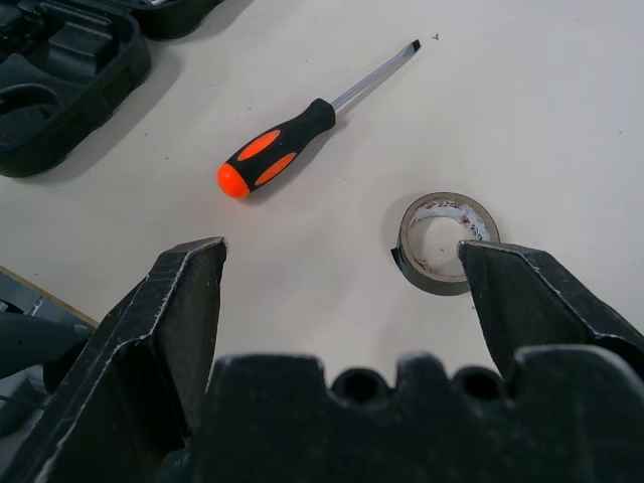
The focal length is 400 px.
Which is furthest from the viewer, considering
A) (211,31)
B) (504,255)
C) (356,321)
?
(211,31)

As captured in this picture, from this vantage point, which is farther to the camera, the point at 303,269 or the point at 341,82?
the point at 341,82

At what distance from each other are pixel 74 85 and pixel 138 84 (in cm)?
3.9

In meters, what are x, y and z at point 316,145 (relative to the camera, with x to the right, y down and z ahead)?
(-0.001, -0.057, 0.249)

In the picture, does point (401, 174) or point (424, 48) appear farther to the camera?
point (424, 48)

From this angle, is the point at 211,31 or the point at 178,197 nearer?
the point at 178,197

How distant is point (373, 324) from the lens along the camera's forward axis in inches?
7.76

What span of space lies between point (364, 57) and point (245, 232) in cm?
15.0

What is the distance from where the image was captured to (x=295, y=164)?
0.802 feet

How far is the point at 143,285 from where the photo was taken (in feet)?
0.223

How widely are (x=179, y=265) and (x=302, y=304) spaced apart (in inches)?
5.32

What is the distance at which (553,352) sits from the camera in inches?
2.06

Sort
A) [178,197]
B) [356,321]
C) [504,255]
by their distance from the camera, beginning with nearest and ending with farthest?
[504,255] < [356,321] < [178,197]

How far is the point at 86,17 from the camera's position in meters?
0.286

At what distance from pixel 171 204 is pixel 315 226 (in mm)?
87

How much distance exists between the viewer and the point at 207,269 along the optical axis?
87 mm

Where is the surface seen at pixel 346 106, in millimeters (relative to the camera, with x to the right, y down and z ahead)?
(18, -84, 258)

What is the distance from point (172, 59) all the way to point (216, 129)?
7.6cm

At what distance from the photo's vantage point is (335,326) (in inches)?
7.76

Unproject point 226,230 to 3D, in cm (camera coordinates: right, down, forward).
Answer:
(-5.2, -0.4, 22.8)

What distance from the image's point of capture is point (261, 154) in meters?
0.222

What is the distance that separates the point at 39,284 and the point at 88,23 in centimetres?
19.3

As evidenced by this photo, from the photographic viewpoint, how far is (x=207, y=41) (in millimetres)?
293
